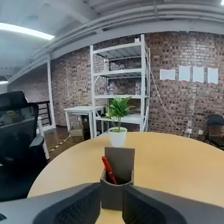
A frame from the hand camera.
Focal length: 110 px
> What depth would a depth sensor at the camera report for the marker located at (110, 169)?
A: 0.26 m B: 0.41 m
A
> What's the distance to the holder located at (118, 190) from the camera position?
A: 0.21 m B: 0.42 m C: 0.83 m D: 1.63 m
A
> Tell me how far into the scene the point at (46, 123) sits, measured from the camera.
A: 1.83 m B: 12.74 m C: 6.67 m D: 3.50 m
D
